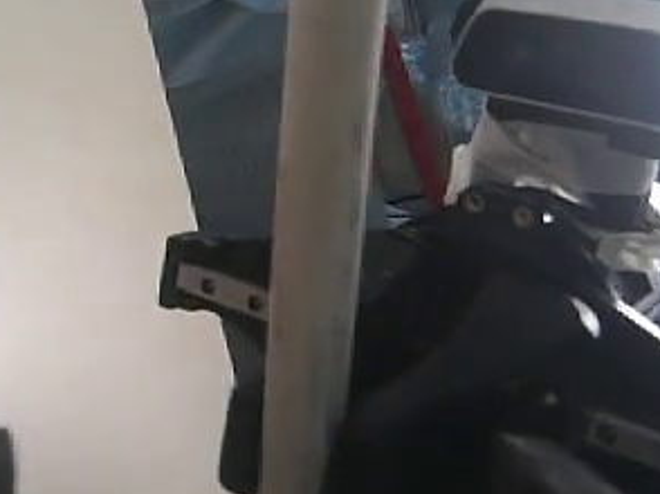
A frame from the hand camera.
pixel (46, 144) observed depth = 68.8 centimetres
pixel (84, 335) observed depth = 68.0 centimetres
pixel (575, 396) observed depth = 18.5 centimetres
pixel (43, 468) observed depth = 59.6 centimetres
